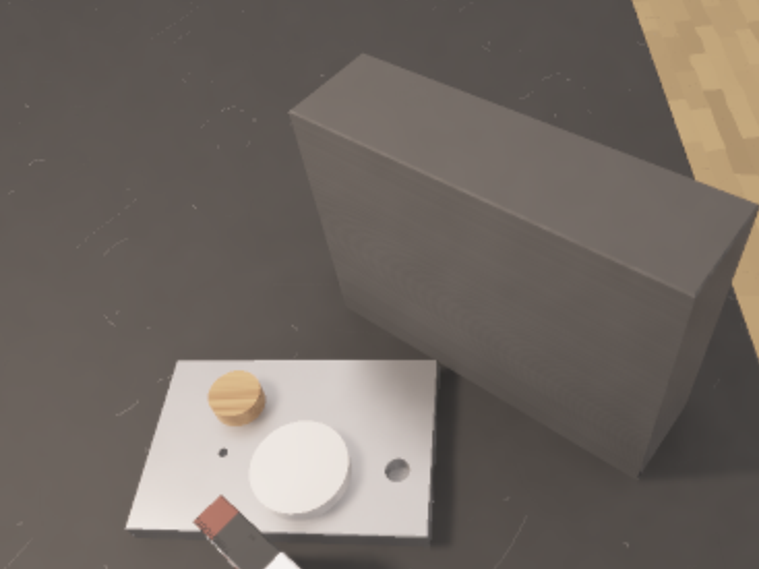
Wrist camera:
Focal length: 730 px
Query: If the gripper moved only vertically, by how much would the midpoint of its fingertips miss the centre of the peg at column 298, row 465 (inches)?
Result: 5.1
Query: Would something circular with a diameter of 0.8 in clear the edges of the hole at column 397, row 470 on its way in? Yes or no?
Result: No.
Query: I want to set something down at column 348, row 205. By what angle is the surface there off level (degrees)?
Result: 90
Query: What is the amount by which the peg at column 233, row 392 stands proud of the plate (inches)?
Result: 0.4
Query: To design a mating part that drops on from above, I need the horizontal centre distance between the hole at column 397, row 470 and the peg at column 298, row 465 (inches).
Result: 1.7
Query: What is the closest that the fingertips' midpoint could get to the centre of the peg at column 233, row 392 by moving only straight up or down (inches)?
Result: 7.1
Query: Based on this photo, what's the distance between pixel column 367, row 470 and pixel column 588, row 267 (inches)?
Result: 5.6
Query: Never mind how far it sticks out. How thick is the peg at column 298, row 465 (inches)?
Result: 1.7
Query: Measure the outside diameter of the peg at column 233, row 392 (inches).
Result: 1.0
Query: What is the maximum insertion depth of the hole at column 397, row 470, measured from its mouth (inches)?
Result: 0.3
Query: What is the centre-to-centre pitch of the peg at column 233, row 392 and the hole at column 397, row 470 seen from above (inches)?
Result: 3.4
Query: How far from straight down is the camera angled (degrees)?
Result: 41
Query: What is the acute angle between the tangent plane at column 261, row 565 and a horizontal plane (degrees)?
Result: 0
